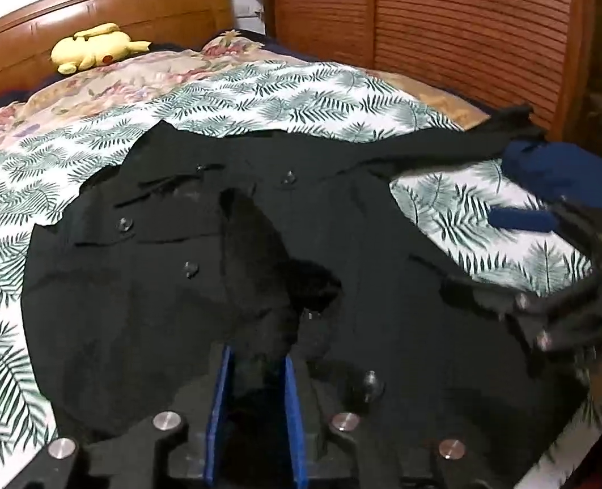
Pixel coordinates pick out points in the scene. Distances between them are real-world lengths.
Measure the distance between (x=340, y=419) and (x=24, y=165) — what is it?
0.87 m

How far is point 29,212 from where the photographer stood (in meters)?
0.46

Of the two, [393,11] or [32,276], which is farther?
[393,11]

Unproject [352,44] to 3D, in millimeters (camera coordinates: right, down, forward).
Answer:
(205, -724, 1107)

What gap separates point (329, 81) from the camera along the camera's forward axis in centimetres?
76.8

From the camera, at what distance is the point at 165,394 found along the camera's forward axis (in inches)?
9.30

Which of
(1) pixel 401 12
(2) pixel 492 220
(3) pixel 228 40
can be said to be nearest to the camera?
(2) pixel 492 220

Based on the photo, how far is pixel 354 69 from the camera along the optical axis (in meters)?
0.80

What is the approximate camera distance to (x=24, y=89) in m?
1.15

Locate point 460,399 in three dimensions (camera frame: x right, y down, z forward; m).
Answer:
(0.124, 0.113, 0.224)

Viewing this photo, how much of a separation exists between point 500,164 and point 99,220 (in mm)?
625

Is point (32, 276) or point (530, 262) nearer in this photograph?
point (32, 276)

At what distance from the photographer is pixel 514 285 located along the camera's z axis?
1.063 ft

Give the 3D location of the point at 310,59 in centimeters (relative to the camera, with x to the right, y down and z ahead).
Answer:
(5.4, -69.5, 117.7)

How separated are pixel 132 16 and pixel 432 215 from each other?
1.74 m

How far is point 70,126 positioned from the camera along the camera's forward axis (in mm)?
781

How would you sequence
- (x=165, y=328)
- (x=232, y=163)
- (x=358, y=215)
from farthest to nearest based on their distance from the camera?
1. (x=232, y=163)
2. (x=358, y=215)
3. (x=165, y=328)

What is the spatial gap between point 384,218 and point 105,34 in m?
1.60

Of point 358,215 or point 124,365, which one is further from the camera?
point 358,215

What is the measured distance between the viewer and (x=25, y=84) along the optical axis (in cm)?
115.4

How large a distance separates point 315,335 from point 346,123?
0.48 metres

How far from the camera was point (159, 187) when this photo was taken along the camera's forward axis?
1.513ft

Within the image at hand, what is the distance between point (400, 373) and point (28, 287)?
0.38 meters
